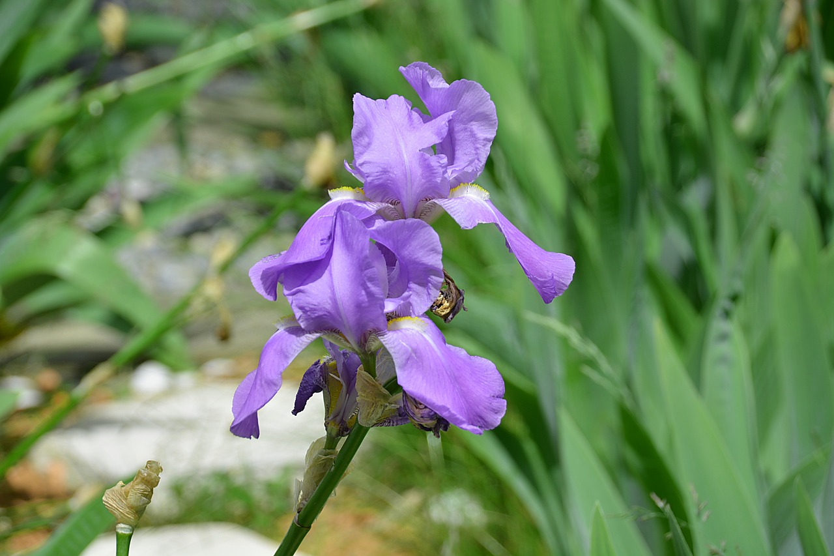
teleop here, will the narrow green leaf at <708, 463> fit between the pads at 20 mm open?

no

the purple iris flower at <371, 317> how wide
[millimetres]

about 107 mm

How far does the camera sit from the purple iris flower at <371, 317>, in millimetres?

about 436 mm

